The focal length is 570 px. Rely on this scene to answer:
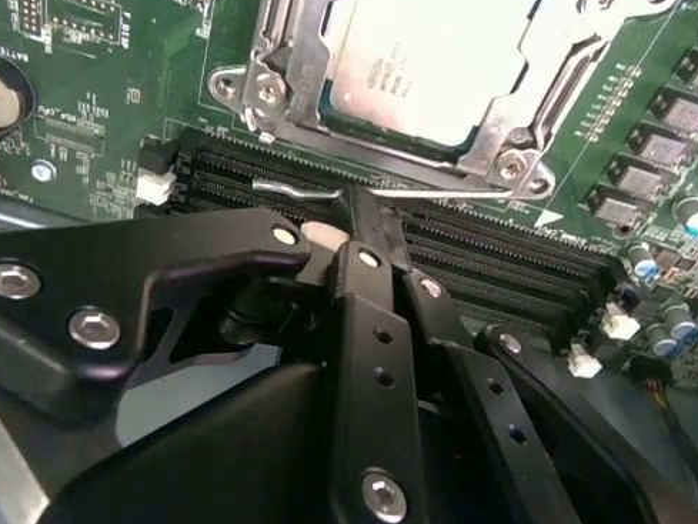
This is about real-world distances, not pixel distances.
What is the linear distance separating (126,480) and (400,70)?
116 mm

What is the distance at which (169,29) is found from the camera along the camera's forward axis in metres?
0.148

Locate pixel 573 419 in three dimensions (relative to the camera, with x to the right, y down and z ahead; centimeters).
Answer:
(4.0, 2.8, 10.2)

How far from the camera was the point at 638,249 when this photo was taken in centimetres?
18.0

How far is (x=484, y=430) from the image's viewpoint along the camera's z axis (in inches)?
3.32

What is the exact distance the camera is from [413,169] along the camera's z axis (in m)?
0.167

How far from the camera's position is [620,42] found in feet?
0.468

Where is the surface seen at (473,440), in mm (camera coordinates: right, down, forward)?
(18, 26, 85)

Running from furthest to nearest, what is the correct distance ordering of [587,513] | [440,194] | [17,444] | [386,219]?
[440,194] > [386,219] > [587,513] > [17,444]

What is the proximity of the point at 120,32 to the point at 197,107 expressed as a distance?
28 millimetres

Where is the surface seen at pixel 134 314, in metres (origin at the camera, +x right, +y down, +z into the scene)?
(-0.029, 0.007, 0.074)

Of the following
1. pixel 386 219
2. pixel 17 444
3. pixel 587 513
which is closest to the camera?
pixel 17 444

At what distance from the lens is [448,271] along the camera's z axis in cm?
19.1

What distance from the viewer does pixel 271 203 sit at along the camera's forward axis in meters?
0.177

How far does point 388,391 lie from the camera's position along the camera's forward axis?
0.264ft

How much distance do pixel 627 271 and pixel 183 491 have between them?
16.5cm

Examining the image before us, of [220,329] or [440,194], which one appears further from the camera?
[440,194]

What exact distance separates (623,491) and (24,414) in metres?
0.087

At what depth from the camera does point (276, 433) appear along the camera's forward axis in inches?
2.92

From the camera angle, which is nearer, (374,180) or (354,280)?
(354,280)

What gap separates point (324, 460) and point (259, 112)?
11.3cm

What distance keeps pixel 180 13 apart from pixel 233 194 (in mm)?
54

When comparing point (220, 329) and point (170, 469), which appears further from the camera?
point (220, 329)
